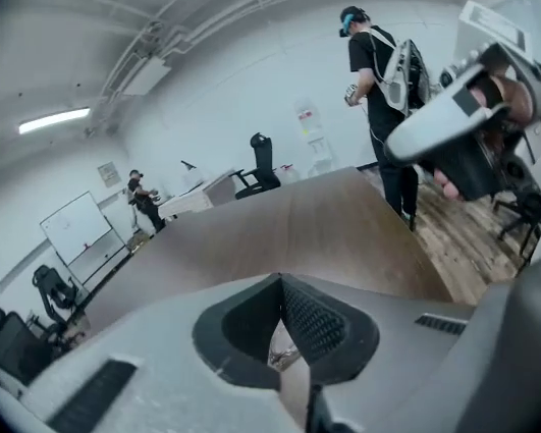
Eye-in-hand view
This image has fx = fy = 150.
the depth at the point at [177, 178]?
76.1 inches
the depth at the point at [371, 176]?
71.4 inches
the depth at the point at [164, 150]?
106.2 inches
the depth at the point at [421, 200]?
48.9 inches
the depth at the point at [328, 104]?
67.8 inches
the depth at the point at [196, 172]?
87.2 inches
